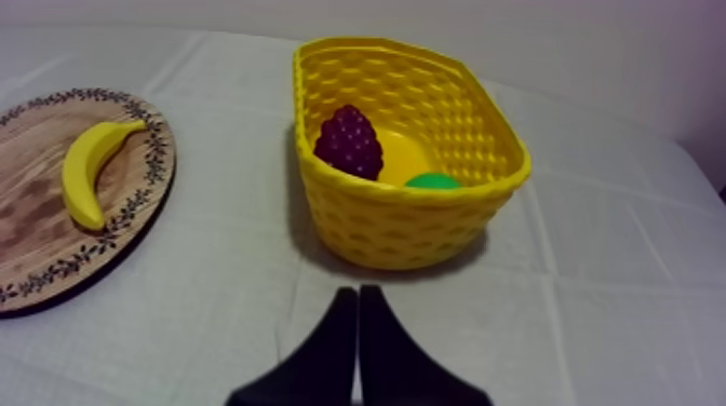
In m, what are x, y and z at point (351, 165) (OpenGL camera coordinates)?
(-0.020, 0.033, -0.354)

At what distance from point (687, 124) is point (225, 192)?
2.783 feet

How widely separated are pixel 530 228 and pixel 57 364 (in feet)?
1.413

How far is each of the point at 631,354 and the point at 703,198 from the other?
0.440 metres

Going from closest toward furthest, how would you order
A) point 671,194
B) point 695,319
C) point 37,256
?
point 37,256
point 695,319
point 671,194

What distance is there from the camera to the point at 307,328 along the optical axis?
283mm

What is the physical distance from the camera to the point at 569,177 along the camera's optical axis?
489mm

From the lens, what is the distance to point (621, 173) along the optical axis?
536 mm

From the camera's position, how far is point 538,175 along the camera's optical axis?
1.562 feet

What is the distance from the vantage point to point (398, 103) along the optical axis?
44.6 centimetres

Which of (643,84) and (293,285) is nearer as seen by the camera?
(293,285)

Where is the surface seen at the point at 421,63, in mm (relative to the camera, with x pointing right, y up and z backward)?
(48, 147, -416)

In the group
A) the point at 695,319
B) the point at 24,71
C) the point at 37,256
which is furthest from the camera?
the point at 24,71

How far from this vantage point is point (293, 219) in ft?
1.149

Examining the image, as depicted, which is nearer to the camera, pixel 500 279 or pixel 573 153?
pixel 500 279

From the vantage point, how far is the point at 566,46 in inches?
23.72

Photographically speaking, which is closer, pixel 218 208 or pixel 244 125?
pixel 218 208

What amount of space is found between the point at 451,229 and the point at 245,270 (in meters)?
0.154

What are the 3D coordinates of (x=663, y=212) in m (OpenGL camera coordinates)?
(0.411, -0.010, -0.496)

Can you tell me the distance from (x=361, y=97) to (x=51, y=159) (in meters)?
0.337

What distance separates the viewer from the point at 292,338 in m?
0.274

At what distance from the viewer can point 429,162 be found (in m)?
0.437

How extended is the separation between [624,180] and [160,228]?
1.884 feet
